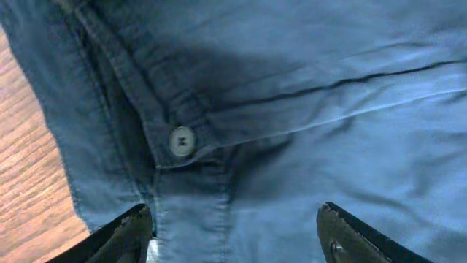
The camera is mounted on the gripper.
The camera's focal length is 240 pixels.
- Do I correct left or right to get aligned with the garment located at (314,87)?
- Right
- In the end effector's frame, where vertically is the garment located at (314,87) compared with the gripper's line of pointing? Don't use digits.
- Three centimetres up
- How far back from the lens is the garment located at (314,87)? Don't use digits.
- Fourteen centimetres
